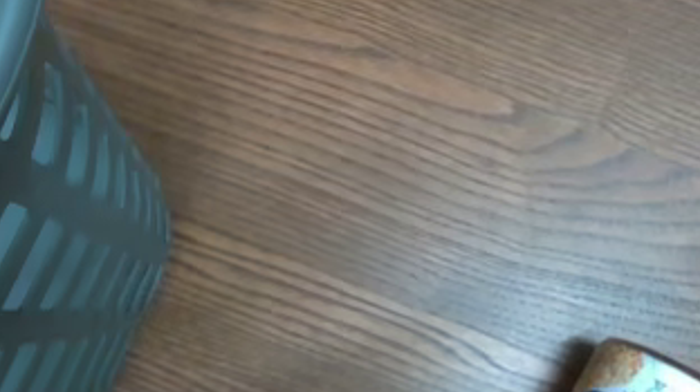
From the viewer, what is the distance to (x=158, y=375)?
367 millimetres

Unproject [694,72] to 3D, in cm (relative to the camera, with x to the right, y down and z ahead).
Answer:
(18.9, -6.8, 38.9)

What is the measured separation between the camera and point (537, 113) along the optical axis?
0.387m

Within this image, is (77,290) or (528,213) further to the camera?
(528,213)

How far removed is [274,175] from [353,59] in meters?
0.075

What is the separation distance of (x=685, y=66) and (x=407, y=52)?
0.153m

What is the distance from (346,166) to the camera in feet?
1.263

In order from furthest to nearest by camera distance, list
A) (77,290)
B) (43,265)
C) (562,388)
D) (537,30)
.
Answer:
(537,30), (562,388), (77,290), (43,265)

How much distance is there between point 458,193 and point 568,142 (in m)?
0.066

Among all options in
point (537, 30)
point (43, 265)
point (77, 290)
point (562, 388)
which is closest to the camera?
point (43, 265)

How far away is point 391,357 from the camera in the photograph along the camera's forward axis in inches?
14.36

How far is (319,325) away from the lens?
0.369 meters

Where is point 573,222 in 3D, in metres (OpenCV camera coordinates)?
(0.118, 0.014, 0.375)

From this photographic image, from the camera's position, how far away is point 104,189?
22.0 cm

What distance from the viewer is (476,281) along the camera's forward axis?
37.1 cm

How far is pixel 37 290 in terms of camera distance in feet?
0.648

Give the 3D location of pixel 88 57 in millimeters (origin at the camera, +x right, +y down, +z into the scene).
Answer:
(-135, -72, 401)

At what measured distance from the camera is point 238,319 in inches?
14.62

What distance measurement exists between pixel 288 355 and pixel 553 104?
19.2 centimetres

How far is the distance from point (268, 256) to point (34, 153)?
0.705 ft

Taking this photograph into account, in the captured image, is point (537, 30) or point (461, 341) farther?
point (537, 30)

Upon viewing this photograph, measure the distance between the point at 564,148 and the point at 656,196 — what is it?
0.181ft
